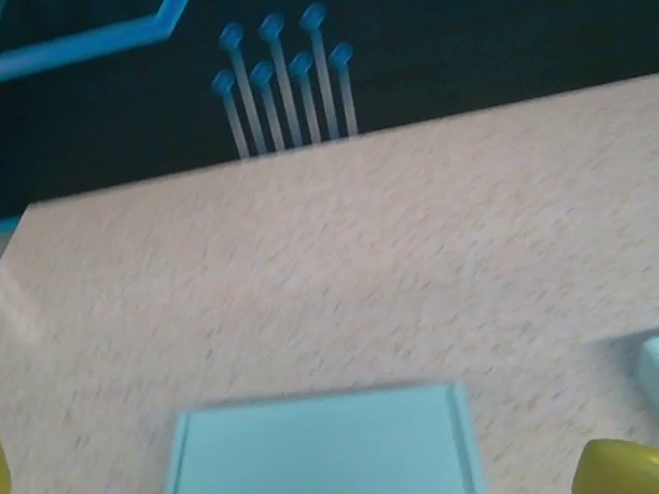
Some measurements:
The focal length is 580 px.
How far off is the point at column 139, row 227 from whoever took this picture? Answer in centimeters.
Somewhere near 52.7 cm.
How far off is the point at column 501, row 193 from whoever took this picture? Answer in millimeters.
Depth: 474 mm.
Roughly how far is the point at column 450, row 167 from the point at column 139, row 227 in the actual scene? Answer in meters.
Approximately 0.288 m.
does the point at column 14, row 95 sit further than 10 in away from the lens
yes
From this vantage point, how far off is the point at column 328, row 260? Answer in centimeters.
The point at column 328, row 260 sits about 44.9 cm away.
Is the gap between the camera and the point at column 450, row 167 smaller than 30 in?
yes
